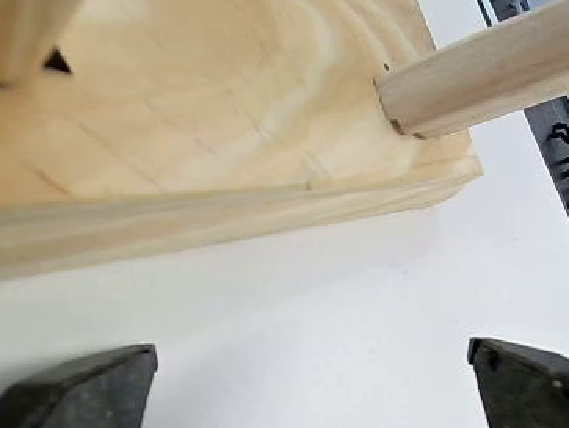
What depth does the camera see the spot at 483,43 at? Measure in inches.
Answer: approx. 6.4 in
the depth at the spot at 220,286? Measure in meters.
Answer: approx. 0.122 m
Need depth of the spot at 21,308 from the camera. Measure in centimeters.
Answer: approx. 8.9 cm
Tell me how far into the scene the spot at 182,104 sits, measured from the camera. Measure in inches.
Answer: approx. 4.2 in
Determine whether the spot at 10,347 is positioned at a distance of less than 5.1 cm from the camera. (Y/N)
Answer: N
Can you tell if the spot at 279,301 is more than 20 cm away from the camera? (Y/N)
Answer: N
